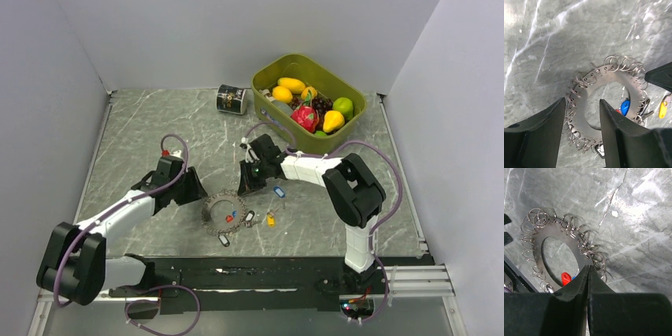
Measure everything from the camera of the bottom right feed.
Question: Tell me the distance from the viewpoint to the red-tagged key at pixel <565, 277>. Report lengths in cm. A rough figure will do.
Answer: 22 centimetres

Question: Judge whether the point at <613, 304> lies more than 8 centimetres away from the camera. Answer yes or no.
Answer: no

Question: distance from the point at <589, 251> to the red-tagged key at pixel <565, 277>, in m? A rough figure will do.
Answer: 0.08 metres

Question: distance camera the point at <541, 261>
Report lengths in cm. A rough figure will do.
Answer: 24 centimetres

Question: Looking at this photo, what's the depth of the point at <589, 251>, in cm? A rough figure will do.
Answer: 16 centimetres

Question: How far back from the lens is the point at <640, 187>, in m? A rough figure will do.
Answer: 0.11 metres

